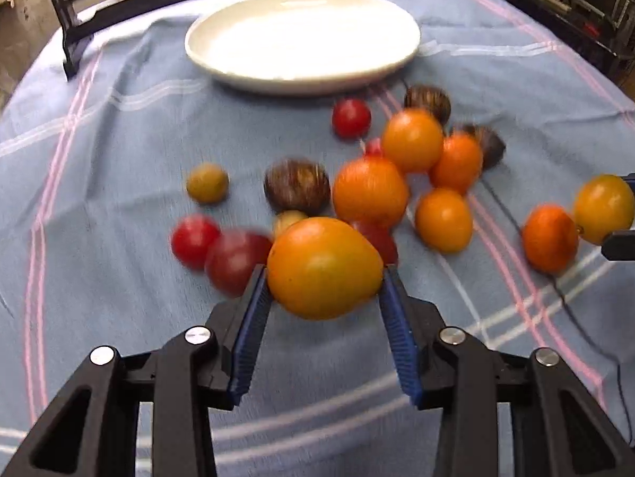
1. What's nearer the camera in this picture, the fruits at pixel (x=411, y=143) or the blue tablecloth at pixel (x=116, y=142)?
the fruits
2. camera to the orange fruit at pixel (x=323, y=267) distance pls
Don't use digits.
ten centimetres
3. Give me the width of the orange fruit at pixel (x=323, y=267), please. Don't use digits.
four centimetres
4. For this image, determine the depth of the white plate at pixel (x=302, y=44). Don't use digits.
thirty-four centimetres
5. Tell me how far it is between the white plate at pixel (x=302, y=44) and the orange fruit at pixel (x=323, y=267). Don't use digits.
thirty-one centimetres
